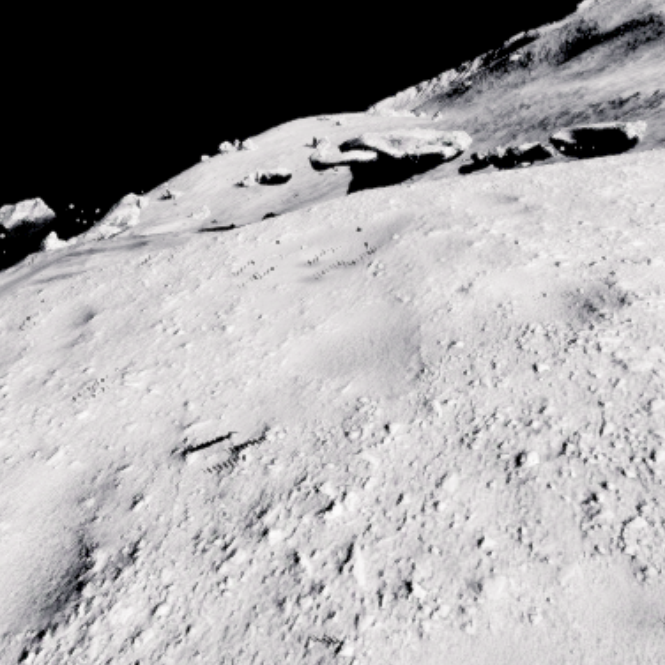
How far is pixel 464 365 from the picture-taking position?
3.23 meters

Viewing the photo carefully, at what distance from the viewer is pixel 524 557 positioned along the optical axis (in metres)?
2.19

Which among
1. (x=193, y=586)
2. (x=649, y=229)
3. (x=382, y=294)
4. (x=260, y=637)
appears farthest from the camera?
(x=649, y=229)

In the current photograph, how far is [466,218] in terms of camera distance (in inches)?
201

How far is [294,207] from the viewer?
2757 inches

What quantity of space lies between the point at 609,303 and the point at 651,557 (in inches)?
70.0

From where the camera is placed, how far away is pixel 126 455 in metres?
3.46

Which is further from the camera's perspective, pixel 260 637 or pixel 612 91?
pixel 612 91

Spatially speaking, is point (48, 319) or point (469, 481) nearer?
point (469, 481)

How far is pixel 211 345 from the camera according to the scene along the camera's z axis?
14.1 feet

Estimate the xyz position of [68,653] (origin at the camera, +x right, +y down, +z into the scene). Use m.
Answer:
(-1.14, 1.38, 2.46)

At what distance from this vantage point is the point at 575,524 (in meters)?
2.24

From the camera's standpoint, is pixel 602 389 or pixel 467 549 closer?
pixel 467 549

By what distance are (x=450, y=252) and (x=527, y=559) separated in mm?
2679

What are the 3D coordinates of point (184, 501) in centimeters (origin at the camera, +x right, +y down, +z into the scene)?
(-79, 89, 302)

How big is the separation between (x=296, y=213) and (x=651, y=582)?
16.3 feet

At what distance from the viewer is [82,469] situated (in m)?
3.43

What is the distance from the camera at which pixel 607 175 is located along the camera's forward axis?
5.95 meters

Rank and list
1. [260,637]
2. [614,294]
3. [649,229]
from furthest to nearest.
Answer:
[649,229], [614,294], [260,637]

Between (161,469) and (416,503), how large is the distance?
61.2 inches

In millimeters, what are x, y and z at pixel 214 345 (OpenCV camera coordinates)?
(-904, 93, 4283)

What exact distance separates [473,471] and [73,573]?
201 cm

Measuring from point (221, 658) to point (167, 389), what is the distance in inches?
80.6
